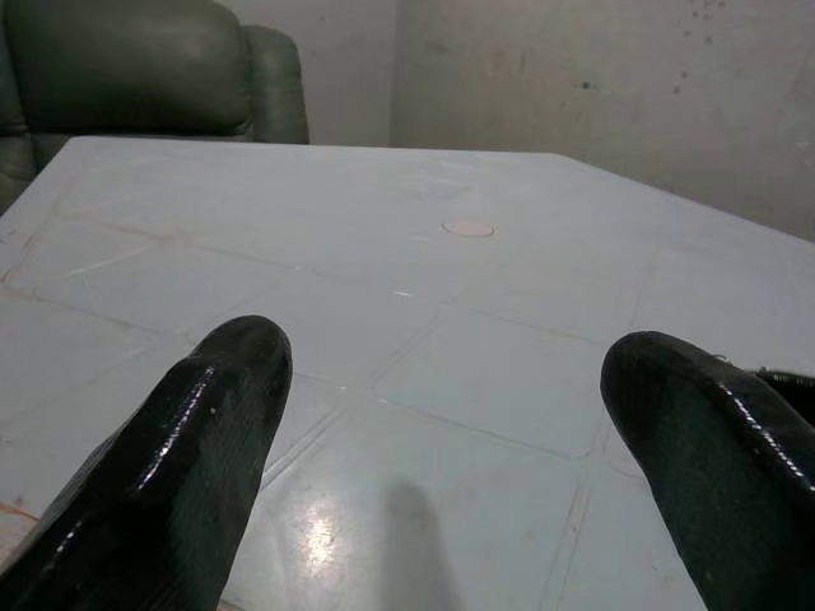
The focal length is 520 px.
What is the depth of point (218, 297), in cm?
33.0
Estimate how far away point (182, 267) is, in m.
0.364
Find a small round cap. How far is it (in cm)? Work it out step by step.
Position in the image: (467, 227)
Edges: (443, 225), (494, 231)
Size in the image = sqrt((494 - 443)**2 + (231 - 225)**2) = 51 px
Actual size ~ 4.9 cm
Depth = focal length * actual size / size in the image = 520 * 4.9 / 51 = 50.0 cm
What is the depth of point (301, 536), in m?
0.180
